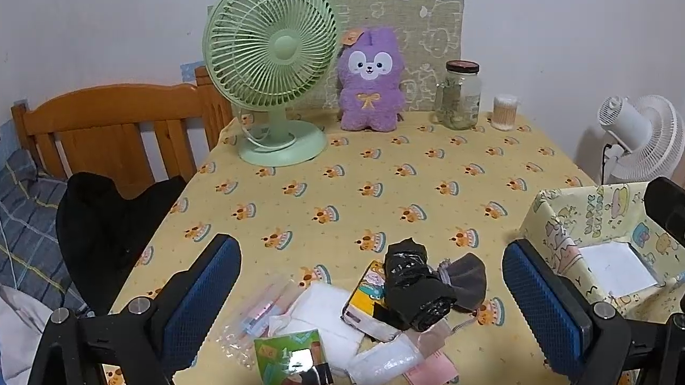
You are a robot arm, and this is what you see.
Q1. Pushing the small white container @ (503, 117) leftward: does that bring it nearer the image centre? Format: JSON
A1. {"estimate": "yes"}

Q2. Reading the scene right to left like a line of text, which comes first, the pink card @ (436, 371) or the green desk fan? Format: JSON
A2. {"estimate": "the pink card"}

Q3. Someone ordered these by distance from the lens, farthest first: the pink card @ (436, 371), then the purple plush toy. Is that correct or wrong? Format: JSON
A3. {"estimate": "wrong"}

Q4. Say someone nudges the small white container @ (503, 117) straight away from the middle of the picture. Would it slide right or left? Format: JSON
A4. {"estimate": "right"}

Q5. In a y-up frame laid over the photo, is the y component of the offset vector from the green desk fan toward the pink card @ (436, 371) positive or negative? Format: JSON
A5. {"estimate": "negative"}

